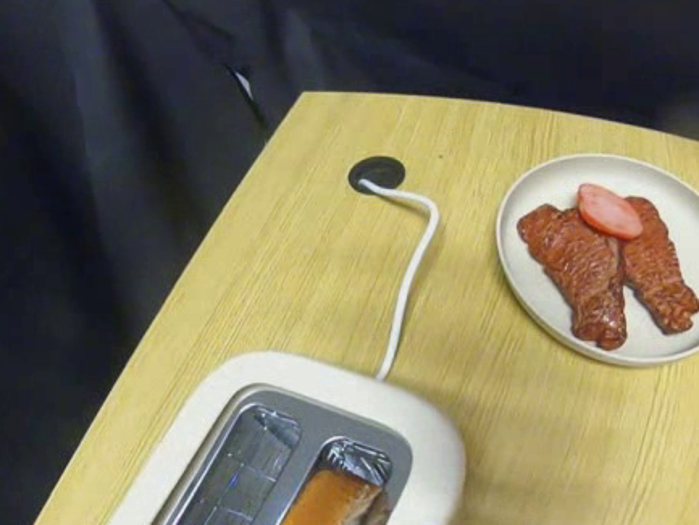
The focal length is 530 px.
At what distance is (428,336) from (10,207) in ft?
2.023

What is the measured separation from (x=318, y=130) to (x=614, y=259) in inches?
14.73

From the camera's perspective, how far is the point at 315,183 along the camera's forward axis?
545 millimetres

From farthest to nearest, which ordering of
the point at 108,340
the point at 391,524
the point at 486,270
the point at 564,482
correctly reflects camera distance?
the point at 108,340
the point at 486,270
the point at 564,482
the point at 391,524

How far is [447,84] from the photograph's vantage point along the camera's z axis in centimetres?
78.7

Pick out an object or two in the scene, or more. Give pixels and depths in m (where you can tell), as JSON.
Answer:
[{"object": "sausage slice", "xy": [609, 210], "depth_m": 0.392}, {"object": "round port", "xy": [376, 173], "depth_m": 0.530}, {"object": "white cord", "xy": [409, 278]}, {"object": "table", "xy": [602, 488], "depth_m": 0.290}]

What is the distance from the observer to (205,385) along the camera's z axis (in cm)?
23.0

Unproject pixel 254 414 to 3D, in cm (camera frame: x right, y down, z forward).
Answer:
(-3.9, 7.3, 21.3)

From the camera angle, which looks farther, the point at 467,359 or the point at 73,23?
the point at 73,23

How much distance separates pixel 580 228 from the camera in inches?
15.50

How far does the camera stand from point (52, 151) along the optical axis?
2.357 feet

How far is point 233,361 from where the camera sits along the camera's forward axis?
236mm

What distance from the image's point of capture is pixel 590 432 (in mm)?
319

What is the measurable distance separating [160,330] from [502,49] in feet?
1.971

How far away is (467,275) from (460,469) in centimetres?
26.2

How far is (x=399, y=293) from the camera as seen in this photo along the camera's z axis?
39.7 centimetres

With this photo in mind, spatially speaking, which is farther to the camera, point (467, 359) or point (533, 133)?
point (533, 133)

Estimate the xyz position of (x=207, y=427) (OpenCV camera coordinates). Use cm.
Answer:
(-6.1, 8.2, 21.4)
